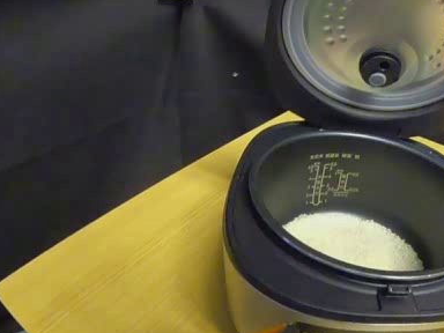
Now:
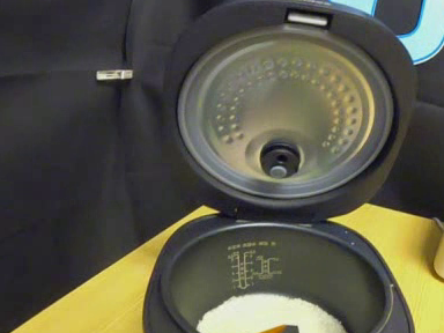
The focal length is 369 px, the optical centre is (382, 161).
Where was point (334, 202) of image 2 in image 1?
[424, 120]
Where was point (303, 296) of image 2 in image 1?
[378, 218]
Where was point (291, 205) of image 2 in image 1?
[382, 117]
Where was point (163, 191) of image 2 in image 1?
[217, 110]
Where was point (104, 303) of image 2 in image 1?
[152, 220]
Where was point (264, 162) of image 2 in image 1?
[363, 68]
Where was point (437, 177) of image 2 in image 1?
out of view
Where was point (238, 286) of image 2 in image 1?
[311, 202]
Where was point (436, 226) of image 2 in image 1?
out of view
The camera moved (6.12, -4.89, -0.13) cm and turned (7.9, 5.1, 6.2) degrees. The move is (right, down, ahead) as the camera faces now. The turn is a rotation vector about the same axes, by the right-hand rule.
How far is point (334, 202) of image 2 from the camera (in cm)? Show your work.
In image 1: (424, 120)
Lens distortion: too large to triangulate
Depth ≈ 39.8 cm
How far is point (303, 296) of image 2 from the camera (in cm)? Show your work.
In image 1: (378, 218)
Lens distortion: too large to triangulate
Depth ≈ 40.3 cm
